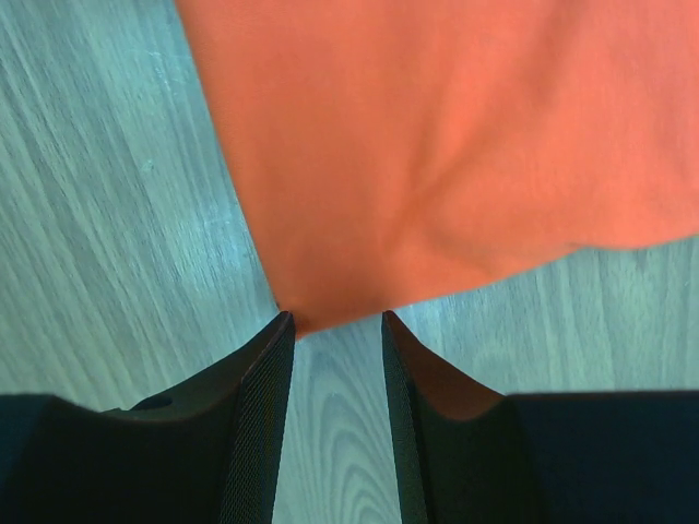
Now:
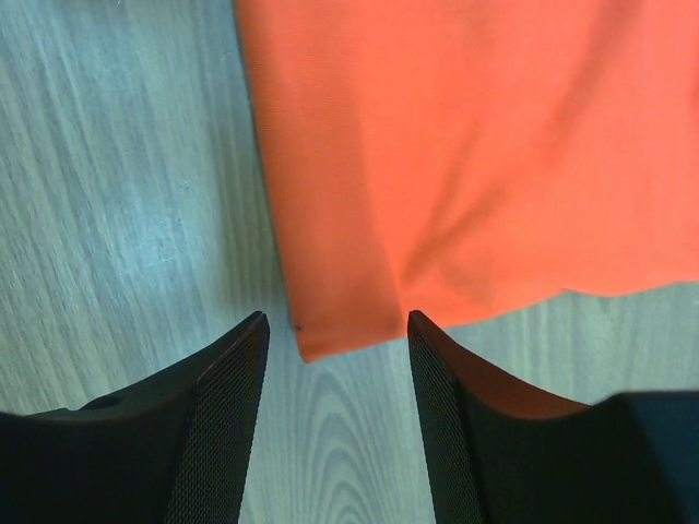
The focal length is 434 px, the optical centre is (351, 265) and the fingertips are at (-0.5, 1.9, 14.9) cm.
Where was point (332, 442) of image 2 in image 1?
[337, 423]
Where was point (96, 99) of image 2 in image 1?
[53, 87]
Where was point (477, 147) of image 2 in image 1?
[451, 90]
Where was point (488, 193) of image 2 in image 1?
[471, 141]
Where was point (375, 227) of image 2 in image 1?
[345, 191]
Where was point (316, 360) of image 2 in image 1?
[302, 338]
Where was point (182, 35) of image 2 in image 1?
[127, 18]
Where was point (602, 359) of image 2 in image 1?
[644, 326]
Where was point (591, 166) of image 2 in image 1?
[593, 95]
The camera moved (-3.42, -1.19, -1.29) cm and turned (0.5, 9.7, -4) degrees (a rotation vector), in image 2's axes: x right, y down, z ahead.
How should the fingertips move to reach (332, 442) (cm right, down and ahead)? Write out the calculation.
In image 1: (337, 423)
Lens distortion: small
Without the rotation = (337, 423) rotated by (-0.5, -9.7, 4) degrees = (251, 427)
Disparity in x = 251 - 332 = -81 px
Pixels from centre = 251 - 351 = -100 px
Depth = (focal length × move right - pixels from centre × move ahead) / disparity = (434 × (-3.42) - (-100) × (-1.29)) / (-81) = (-1484.28 - 129) / (-81) = -1613.28 / (-81) = 19.9 cm
Right of the camera = (x - centre x) × depth / focal length = (332 - 351) × 19.9 / 434 = -0.9 cm
Down from the camera = (y - centre y) × depth / focal length = (442 - 265) × 19.9 / 434 = 8.1 cm
Offset = (right, down, depth) - fingertips = (-0.9, 8.1, 19.9) - (-0.5, 1.9, 14.9) = (-0.4, 6.2, 5.0) cm
Would the fingertips close on that exact spot? no
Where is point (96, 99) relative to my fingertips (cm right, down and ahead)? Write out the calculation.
In image 1: (53, 87)
Lens distortion: small
Without the rotation = (53, 87) rotated by (-0.5, -9.7, 4) degrees = (-53, 40)
Disparity in x = -53 - 96 = -149 px
Pixels from centre = -53 - 351 = -404 px
Depth = (focal length × move right - pixels from centre × move ahead) / disparity = (434 × (-3.42) - (-404) × (-1.29)) / (-149) = (-1484.28 - 521.16) / (-149) = -2005.44 / (-149) = 13.5 cm
Right of the camera = (x - centre x) × depth / focal length = (96 - 351) × 13.5 / 434 = -7.9 cm
Down from the camera = (y - centre y) × depth / focal length = (99 - 265) × 13.5 / 434 = -5.2 cm
Offset = (right, down, depth) - fingertips = (-7.9, -5.2, 13.5) - (-0.5, 1.9, 14.9) = (-7.4, -7.1, -1.4) cm
Would the fingertips close on that exact spot? no
